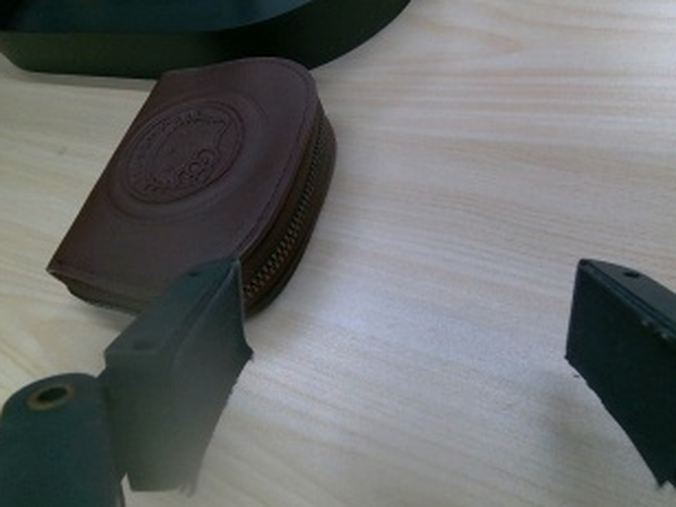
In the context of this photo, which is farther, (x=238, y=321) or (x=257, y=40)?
(x=257, y=40)

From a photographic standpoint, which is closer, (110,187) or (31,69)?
(110,187)

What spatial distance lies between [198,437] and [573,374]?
0.10 m

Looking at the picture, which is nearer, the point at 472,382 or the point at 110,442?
the point at 110,442

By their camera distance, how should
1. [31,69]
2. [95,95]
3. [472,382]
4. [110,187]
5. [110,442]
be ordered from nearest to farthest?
[110,442] < [472,382] < [110,187] < [95,95] < [31,69]

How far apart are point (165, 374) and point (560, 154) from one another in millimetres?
146

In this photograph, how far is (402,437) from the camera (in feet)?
0.43

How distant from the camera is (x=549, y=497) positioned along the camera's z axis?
0.373 feet

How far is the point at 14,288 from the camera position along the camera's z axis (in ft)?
0.68

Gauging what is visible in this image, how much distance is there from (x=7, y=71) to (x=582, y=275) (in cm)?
35.3

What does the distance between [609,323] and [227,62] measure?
0.17 meters

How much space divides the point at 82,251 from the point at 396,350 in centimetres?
11.1

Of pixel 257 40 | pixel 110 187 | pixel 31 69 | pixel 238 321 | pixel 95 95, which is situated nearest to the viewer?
pixel 238 321

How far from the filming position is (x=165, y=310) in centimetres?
7.7

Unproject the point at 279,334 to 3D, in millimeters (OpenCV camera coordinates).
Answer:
(-19, 27, 159)

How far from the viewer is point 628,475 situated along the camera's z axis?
0.11 metres

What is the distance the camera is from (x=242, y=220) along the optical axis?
0.491ft

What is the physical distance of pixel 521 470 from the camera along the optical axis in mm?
119

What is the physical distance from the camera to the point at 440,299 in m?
0.15

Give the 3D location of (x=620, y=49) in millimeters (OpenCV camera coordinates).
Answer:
(106, -77, 173)

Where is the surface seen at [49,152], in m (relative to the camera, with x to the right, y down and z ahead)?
(-0.146, -0.051, 0.249)

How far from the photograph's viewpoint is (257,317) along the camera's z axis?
0.16 meters

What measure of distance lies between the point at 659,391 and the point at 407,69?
16.6 cm
